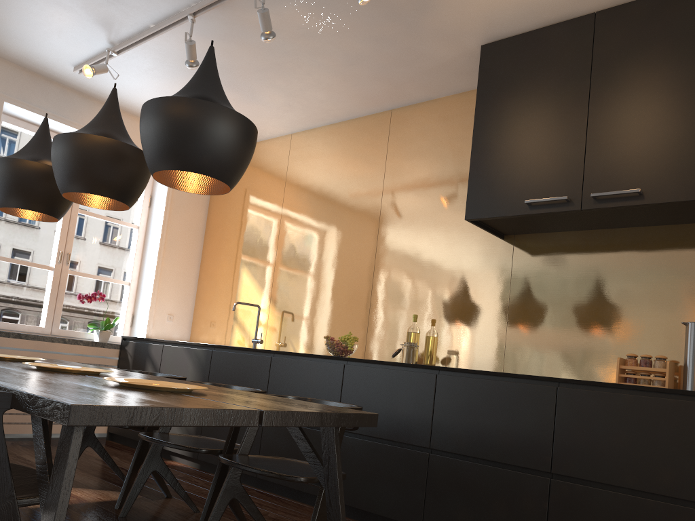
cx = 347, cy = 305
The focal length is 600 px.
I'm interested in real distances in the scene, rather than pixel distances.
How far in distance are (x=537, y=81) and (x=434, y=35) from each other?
0.68 meters

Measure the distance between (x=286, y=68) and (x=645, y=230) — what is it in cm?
249

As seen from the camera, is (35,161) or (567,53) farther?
(567,53)

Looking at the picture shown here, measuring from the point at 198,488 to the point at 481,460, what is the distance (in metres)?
1.78

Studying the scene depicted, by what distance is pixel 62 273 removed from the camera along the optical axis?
5007mm

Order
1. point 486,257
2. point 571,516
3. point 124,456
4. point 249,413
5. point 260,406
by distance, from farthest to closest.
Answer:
point 124,456
point 486,257
point 571,516
point 260,406
point 249,413

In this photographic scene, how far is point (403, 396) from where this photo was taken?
10.5 feet

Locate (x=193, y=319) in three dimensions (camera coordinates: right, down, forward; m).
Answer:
(-1.46, 0.13, 5.71)

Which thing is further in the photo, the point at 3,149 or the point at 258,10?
the point at 3,149

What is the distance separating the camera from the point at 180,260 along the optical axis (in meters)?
5.60

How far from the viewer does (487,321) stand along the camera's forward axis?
3.73 metres

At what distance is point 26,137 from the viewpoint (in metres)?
47.4

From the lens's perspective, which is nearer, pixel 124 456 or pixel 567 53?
pixel 567 53

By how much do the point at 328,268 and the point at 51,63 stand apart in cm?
252

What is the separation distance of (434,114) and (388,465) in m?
2.47

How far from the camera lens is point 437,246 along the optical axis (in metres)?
4.06

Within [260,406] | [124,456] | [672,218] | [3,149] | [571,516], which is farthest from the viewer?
[3,149]

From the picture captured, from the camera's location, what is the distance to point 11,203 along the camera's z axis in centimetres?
290

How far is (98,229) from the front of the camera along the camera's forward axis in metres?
50.0

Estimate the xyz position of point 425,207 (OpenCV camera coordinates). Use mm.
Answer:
(544, -683, 4167)

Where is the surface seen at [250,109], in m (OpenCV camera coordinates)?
(-0.77, -1.57, 4.80)

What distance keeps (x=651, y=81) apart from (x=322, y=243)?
258cm

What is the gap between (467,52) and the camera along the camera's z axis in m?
3.62
